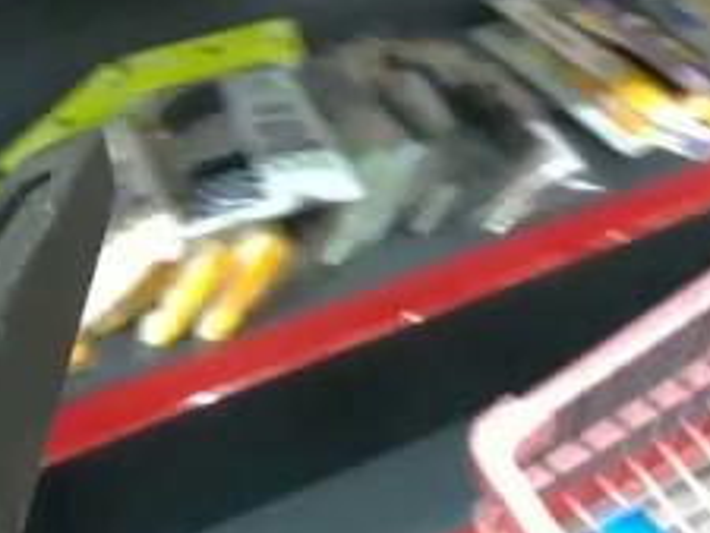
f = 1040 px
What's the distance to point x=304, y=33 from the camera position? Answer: Somewhere near 104.1 centimeters.
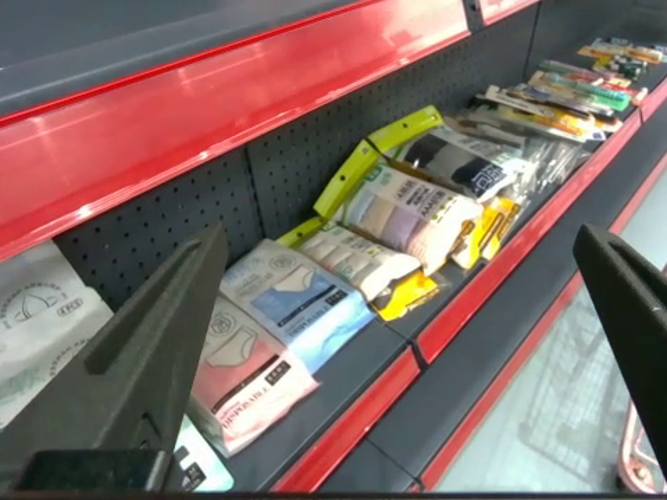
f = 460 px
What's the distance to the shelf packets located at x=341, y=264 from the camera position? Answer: Somewhere near 64.1 centimeters.
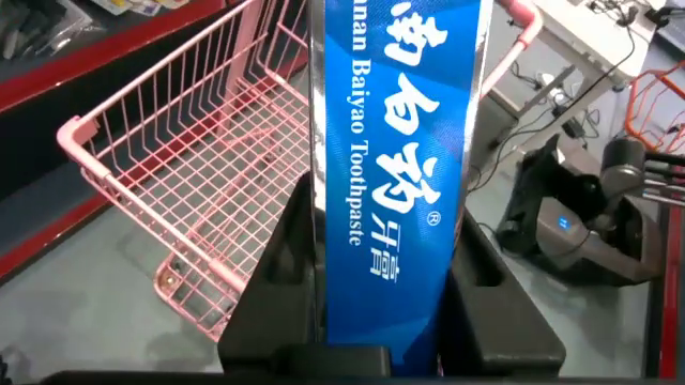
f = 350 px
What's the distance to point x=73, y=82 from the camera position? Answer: Somewhere near 72.5 centimeters.
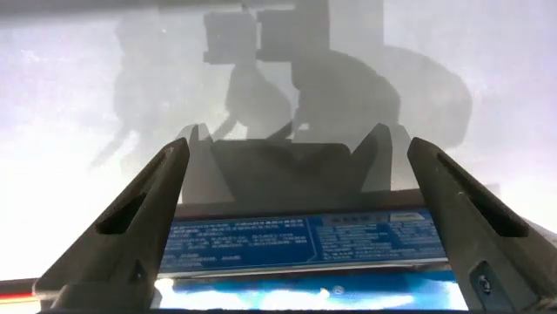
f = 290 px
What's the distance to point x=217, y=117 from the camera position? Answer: Somewhere near 14.9 centimeters.
